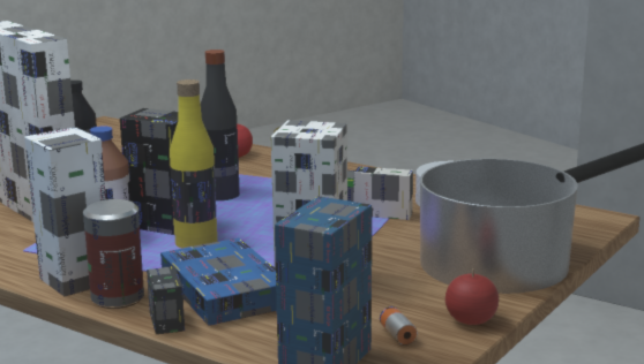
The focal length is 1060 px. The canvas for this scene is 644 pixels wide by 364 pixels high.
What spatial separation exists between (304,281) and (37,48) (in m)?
0.60

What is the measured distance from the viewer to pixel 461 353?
3.830ft

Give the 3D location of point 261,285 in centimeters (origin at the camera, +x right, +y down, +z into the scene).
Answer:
(-7.2, 12.3, 125.9)

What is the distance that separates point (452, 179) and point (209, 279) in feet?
1.27

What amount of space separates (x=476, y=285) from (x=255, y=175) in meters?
0.65

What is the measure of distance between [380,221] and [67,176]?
0.49 metres

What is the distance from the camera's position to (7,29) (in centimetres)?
154.0

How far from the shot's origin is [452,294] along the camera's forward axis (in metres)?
1.22

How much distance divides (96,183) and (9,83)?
0.31 m

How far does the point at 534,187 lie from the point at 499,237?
0.610ft

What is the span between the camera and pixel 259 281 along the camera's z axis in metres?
1.27

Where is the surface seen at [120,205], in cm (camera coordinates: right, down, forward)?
(-24.4, 2.9, 127.5)

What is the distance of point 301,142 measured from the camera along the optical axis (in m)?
1.26

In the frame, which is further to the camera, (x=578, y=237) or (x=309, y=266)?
(x=578, y=237)

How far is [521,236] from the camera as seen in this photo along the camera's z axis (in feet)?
4.24

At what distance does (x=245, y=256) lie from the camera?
1.34 m

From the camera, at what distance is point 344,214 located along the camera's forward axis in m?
1.09

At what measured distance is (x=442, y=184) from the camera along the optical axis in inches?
57.12

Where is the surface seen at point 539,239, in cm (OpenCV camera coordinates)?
(26.6, 7.0, 130.0)
